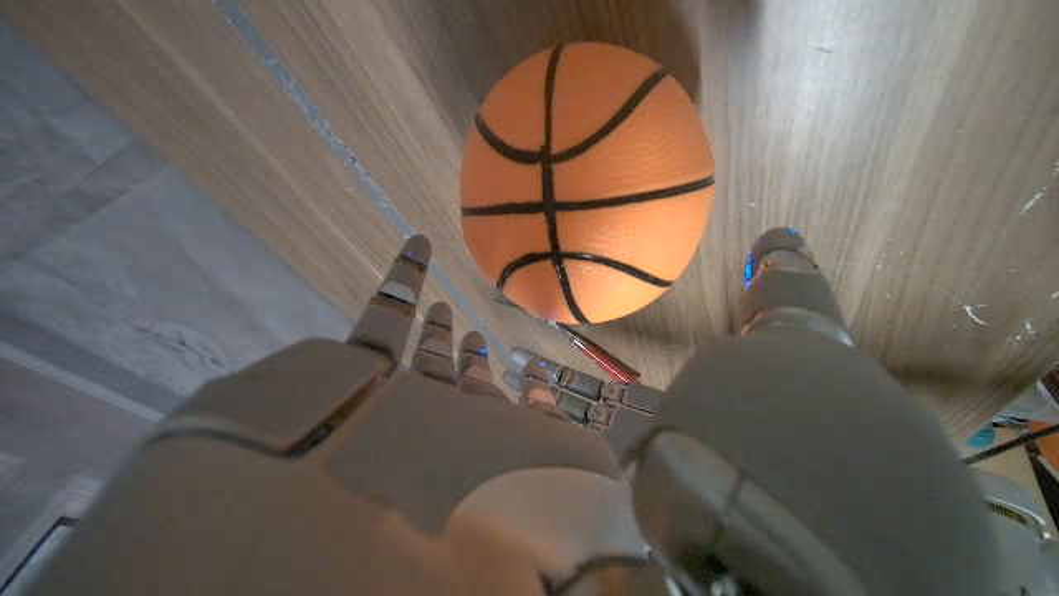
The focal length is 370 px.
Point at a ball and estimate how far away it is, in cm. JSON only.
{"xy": [589, 182], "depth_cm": 12.2}
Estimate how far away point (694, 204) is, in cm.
13.4
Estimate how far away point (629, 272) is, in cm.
13.7
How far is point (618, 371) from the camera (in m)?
0.404
